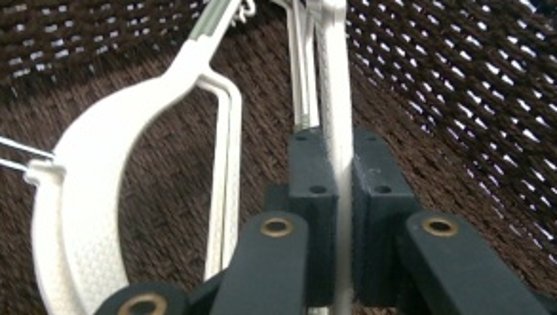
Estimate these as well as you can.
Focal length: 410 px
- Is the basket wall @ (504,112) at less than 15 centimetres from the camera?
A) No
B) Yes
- A
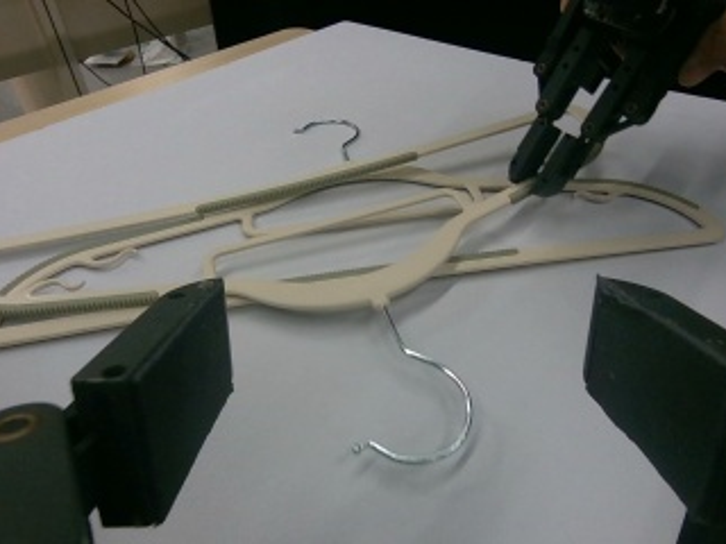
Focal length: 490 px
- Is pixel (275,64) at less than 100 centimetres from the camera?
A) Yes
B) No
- A
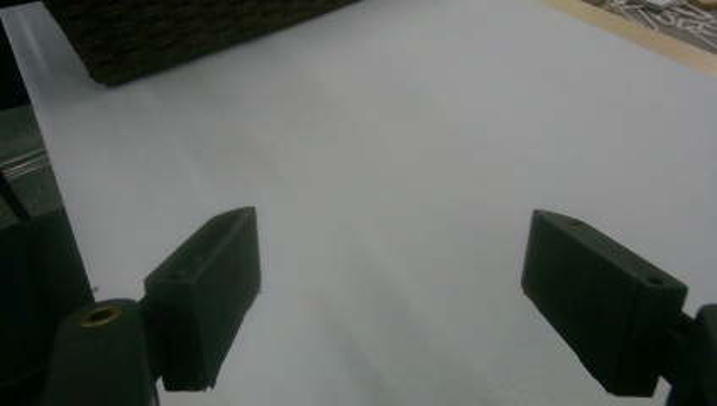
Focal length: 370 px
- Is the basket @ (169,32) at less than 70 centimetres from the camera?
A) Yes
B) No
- A
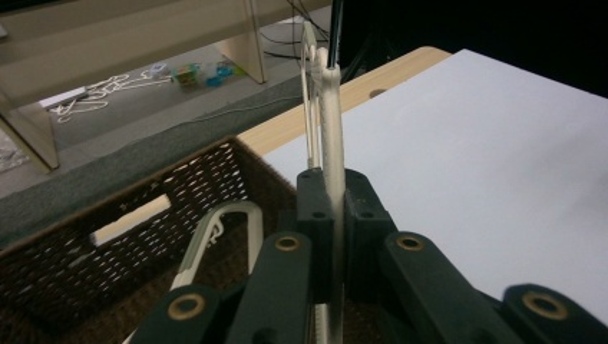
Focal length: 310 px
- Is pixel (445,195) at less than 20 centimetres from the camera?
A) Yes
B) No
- B
